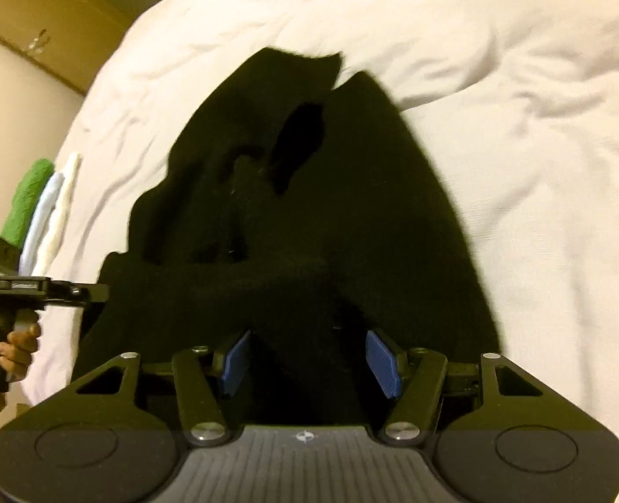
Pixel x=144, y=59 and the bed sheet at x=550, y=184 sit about 72 cm from each other.
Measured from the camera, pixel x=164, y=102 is 43 cm away.
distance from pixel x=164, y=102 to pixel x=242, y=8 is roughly 21 cm
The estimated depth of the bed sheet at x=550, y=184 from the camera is 15 cm.
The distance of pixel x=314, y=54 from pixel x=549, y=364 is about 34 cm.
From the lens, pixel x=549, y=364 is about 12 cm away.
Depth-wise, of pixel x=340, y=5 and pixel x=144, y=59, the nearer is pixel x=340, y=5.
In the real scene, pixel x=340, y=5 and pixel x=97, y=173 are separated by 47 cm, point to point.
